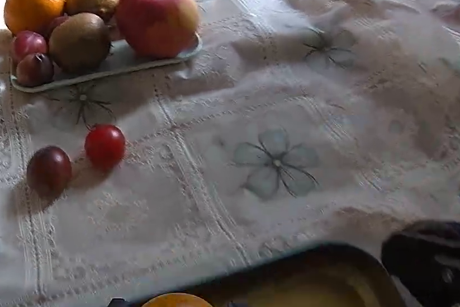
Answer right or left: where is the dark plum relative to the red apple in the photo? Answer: Left
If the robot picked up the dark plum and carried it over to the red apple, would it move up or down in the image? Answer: Up
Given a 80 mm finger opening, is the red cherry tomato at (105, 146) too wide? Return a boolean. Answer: False
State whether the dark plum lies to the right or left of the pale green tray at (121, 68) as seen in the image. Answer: Left
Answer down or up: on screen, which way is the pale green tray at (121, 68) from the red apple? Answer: Down
